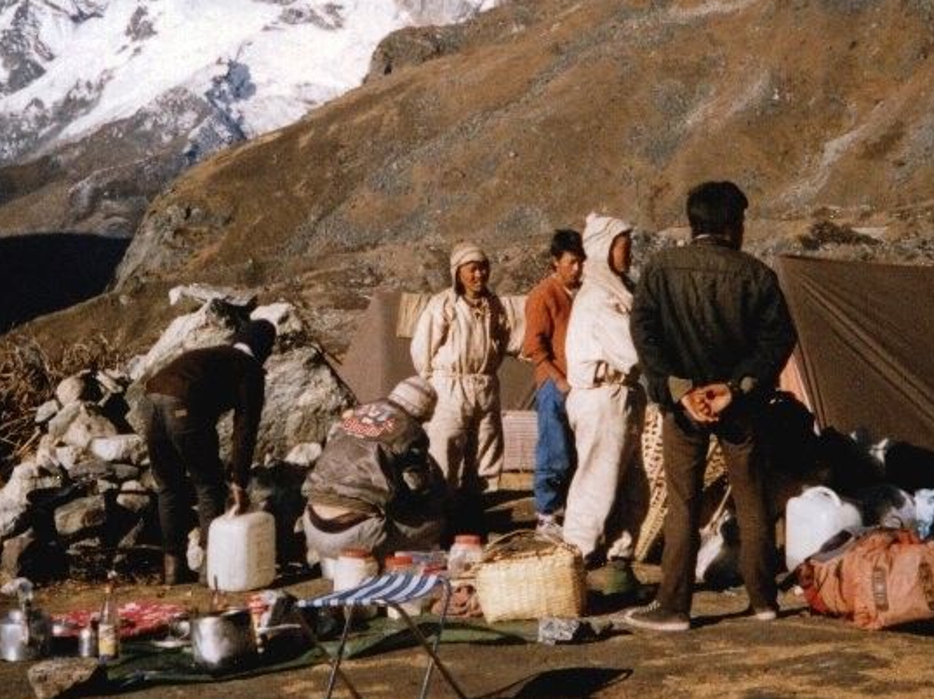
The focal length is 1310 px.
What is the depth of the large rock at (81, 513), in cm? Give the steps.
Opposite edges: (57, 523), (106, 507)
True size ≈ 34.3 cm
Size in pixels = √((106 − 57)² + (523 − 507)²) = 52 px
Depth = focal length × true size ÷ size in pixels = 1310 × 34.3 ÷ 52 = 864.1 cm
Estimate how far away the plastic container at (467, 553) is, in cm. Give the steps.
Opposite edges: (464, 534), (464, 577)
True size ≈ 23.8 cm
Size in pixels = 577 − 534 = 43 px
Depth = focal length × true size ÷ size in pixels = 1310 × 23.8 ÷ 43 = 725.1 cm
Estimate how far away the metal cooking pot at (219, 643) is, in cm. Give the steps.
Opposite edges: (190, 640), (256, 640)
True size ≈ 30.3 cm
Size in pixels = 256 − 190 = 66 px
Depth = focal length × true size ÷ size in pixels = 1310 × 30.3 ÷ 66 = 601.4 cm
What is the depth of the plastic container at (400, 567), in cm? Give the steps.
Opposite edges: (403, 551), (412, 614)
True size ≈ 34.4 cm
Size in pixels = √((412 − 403)² + (614 − 551)²) = 64 px
Depth = focal length × true size ÷ size in pixels = 1310 × 34.4 ÷ 64 = 704.1 cm
